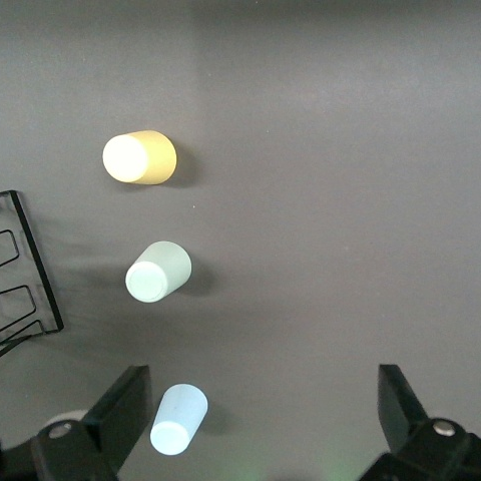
**Which direction along each gripper axis, and how far, to get the fingertips on the yellow cup at pixel x=137, y=157 (cm)?**
left 16 / up 13 / forward 32

